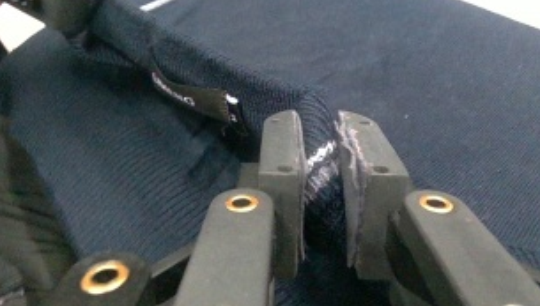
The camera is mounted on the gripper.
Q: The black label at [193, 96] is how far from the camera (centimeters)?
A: 17.2
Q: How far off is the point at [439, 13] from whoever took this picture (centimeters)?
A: 29.6
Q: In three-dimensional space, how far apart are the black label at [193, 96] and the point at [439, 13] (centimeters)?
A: 22.8
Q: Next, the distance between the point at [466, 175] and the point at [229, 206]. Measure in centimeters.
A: 15.7
